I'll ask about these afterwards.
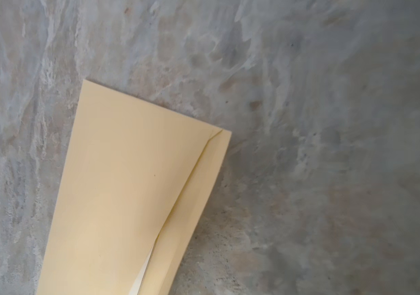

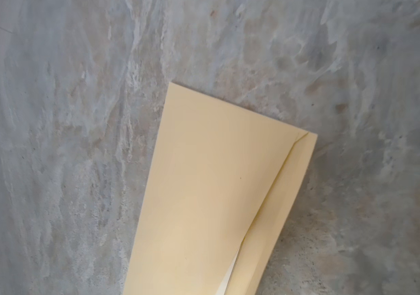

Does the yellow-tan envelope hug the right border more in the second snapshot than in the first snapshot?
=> yes
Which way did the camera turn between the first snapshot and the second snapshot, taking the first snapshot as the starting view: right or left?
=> left
